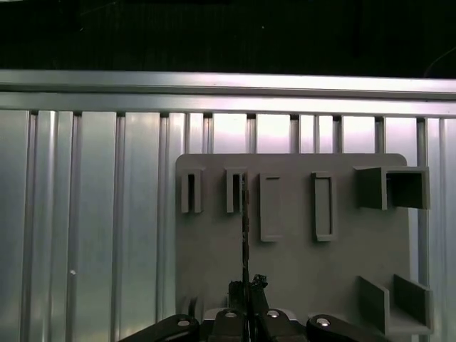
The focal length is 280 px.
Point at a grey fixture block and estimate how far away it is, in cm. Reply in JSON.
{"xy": [323, 182], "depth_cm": 24.0}
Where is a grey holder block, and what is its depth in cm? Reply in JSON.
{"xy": [383, 188], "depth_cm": 21.2}
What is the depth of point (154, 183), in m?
0.25
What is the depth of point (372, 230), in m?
0.25
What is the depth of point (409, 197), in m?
0.23
